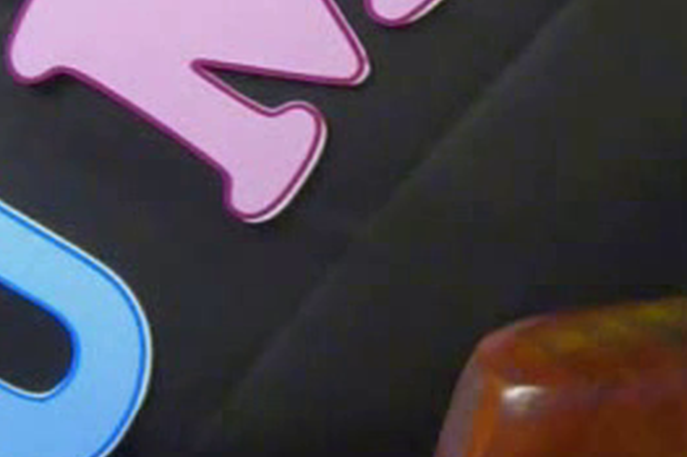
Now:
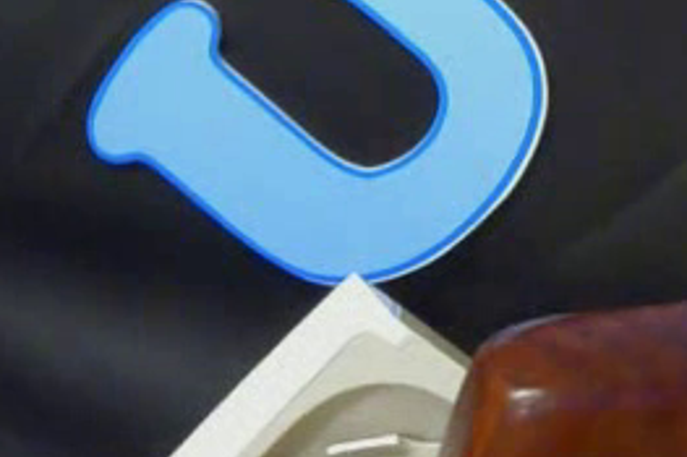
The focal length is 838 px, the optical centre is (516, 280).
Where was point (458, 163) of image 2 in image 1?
[101, 381]
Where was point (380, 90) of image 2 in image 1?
[32, 338]
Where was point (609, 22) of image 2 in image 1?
[172, 253]
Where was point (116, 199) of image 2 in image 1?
out of view
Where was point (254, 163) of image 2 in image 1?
out of view
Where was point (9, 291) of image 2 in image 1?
out of view
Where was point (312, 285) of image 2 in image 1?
out of view
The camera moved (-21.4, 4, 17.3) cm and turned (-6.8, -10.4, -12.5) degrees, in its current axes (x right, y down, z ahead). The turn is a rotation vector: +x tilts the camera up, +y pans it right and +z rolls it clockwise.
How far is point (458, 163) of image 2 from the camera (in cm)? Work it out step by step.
Same point in image 1: (101, 381)
Lens distortion: too large to triangulate
Depth ≈ 60.2 cm
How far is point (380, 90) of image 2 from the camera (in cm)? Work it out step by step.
Same point in image 1: (32, 338)
Lens distortion: too large to triangulate
Depth ≈ 58.0 cm
